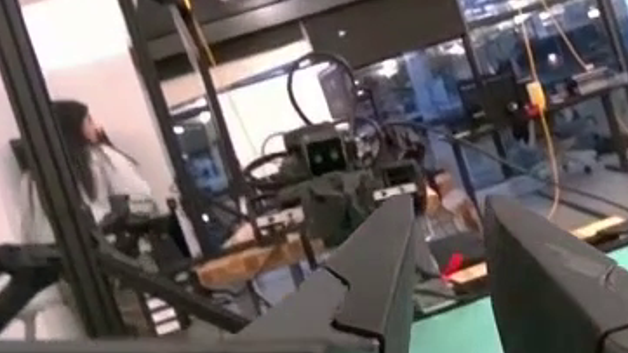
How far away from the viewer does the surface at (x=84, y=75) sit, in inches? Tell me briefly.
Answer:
The surface at (x=84, y=75) sits 133.5 in from the camera.
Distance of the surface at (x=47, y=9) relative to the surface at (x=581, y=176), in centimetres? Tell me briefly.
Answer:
Going straight from the surface at (x=581, y=176) to the surface at (x=47, y=9) covers 397.9 cm.
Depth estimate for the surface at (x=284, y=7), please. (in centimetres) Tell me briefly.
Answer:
The surface at (x=284, y=7) sits 431.7 cm from the camera.
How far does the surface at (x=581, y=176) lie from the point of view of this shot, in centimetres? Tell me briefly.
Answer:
The surface at (x=581, y=176) sits 443.9 cm from the camera.
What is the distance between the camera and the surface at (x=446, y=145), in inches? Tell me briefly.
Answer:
In camera coordinates, the surface at (x=446, y=145) has a depth of 168.5 in.
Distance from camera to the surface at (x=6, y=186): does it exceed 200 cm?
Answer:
yep
